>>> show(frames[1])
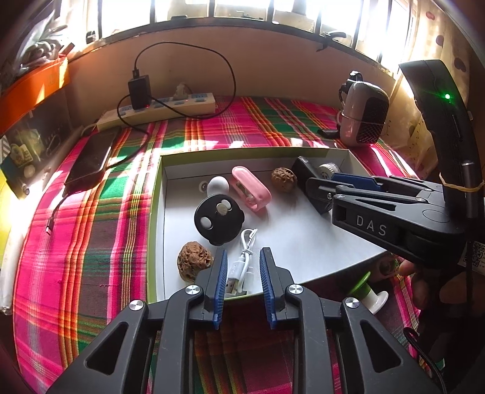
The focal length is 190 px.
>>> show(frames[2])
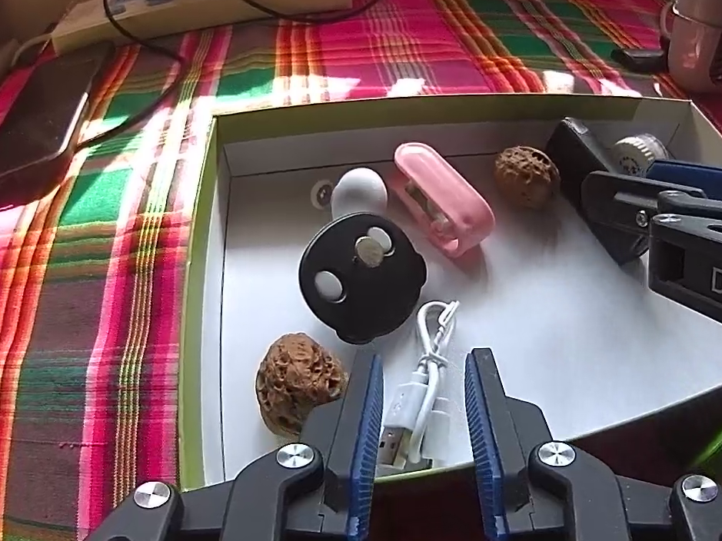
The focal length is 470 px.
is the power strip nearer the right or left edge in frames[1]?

Left.

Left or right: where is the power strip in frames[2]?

Left.

